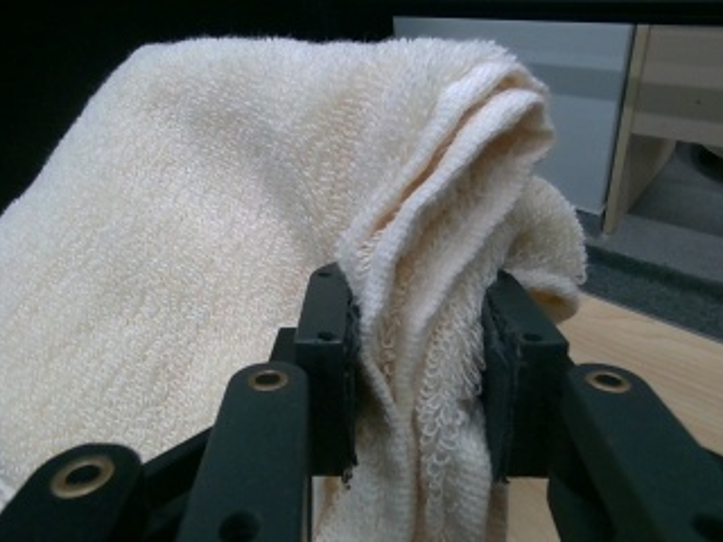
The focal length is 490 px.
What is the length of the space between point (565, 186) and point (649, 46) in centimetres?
42.4

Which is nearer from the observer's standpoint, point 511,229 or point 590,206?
point 511,229

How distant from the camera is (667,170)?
5.389 ft

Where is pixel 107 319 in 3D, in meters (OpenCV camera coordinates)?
(-0.067, 0.013, 0.128)

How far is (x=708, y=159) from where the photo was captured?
5.444 feet

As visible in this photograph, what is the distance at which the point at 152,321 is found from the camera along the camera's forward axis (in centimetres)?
12.9

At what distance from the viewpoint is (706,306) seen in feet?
3.922

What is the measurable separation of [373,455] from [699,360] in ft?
1.332

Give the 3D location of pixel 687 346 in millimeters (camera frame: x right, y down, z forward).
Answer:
(270, 63, 401)

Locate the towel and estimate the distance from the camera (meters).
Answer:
[168,226], 0.134 meters

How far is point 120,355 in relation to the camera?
12.4 centimetres

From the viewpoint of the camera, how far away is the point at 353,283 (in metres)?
0.091

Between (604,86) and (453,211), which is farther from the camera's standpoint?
(604,86)

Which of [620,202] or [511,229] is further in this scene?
[620,202]

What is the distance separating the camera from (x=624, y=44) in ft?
3.749

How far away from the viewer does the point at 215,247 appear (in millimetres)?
134

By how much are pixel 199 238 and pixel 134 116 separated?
4.4 centimetres

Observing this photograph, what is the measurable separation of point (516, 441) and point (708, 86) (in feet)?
4.369
